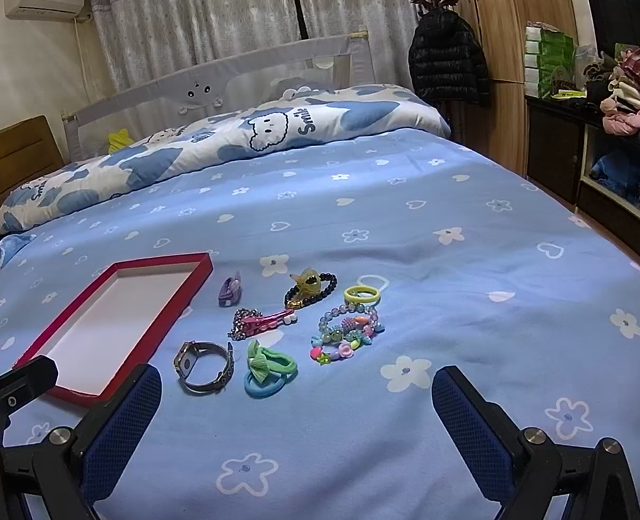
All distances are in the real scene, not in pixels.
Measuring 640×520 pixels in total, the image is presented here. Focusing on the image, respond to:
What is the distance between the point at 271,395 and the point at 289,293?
15.6 cm

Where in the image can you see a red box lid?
[45,340]

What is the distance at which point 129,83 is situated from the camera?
1.954 m

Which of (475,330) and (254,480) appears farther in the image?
(475,330)

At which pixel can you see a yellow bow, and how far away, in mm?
(309, 286), 379 mm

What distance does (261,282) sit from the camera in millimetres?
425

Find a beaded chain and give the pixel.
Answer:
(243, 322)

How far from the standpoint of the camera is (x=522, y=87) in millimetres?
1454

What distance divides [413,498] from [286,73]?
1824 mm

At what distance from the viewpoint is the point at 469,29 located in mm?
1537

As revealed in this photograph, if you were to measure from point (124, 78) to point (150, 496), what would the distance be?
2760 millimetres

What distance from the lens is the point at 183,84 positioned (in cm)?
149.0

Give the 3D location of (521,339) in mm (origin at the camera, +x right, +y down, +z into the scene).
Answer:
(185, 69, 250)

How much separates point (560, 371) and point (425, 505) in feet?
0.527

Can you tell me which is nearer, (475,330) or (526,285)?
(475,330)

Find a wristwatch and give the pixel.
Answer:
(204, 367)

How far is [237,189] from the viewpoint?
0.796 meters

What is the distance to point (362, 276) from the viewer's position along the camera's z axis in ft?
1.305

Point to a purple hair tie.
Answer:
(231, 291)

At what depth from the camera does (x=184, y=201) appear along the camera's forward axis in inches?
31.98

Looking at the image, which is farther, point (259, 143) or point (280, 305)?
point (259, 143)

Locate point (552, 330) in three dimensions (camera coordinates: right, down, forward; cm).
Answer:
(22.1, 6.3, 24.5)
